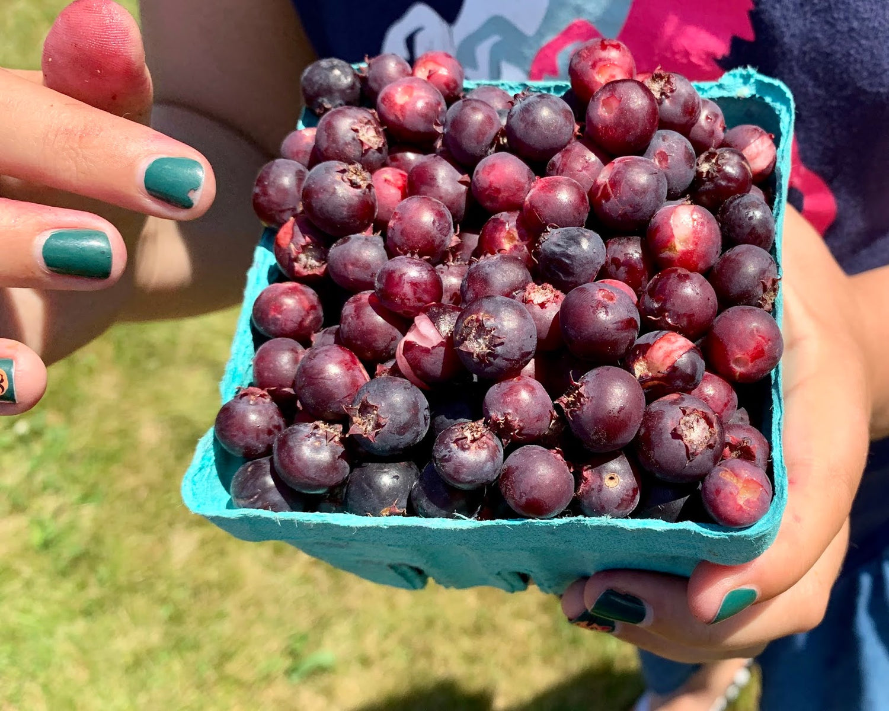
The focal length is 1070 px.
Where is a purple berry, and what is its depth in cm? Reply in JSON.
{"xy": [679, 438], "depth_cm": 18.6}
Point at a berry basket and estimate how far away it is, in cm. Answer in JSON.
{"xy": [524, 536], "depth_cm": 19.3}
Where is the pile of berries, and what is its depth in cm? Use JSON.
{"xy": [513, 301], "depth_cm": 19.1}
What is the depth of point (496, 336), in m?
0.18
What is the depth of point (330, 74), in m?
0.23
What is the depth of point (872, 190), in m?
0.27
